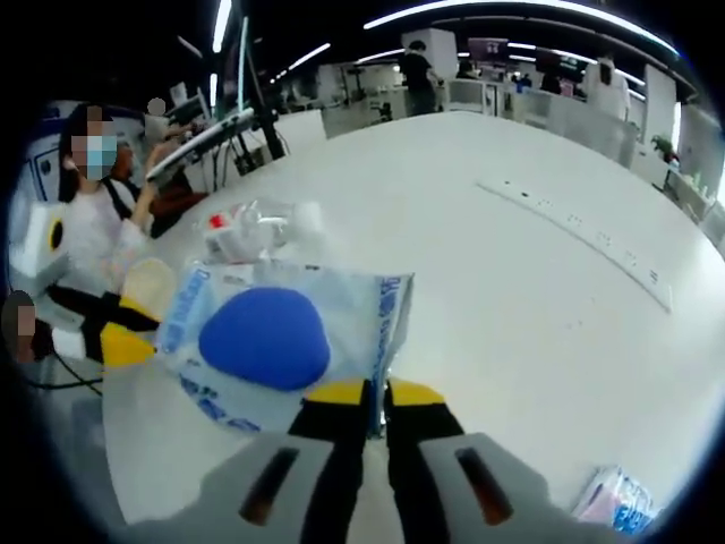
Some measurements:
**30 centimetres: is the surface at (228, 348) farther than that from the camera?**
No

**Quick check: how far is the surface at (412, 128) from the surface at (341, 394)?**
Around 61.7 centimetres.

**How much depth separates the surface at (534, 371) from the surface at (358, 139)?**
My estimate is 38.2 centimetres.

